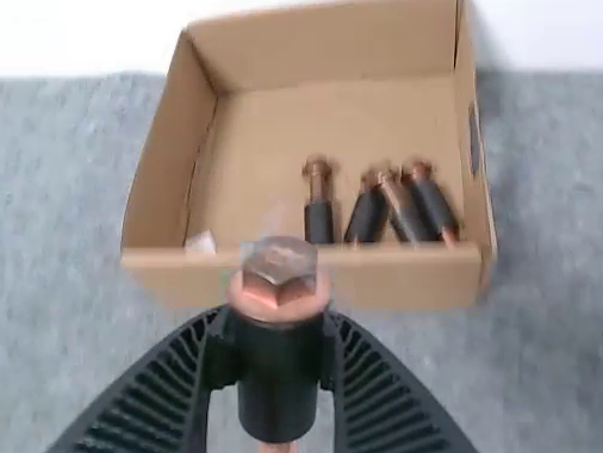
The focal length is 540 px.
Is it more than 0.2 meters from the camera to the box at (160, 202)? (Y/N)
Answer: Y
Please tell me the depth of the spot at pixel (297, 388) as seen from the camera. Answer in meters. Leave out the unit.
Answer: 0.122
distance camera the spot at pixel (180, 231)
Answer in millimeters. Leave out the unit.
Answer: 357
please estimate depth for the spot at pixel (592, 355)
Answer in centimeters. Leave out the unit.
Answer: 27.5
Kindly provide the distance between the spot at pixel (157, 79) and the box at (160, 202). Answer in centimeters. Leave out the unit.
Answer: 16.9
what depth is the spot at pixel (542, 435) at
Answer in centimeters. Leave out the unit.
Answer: 26.0
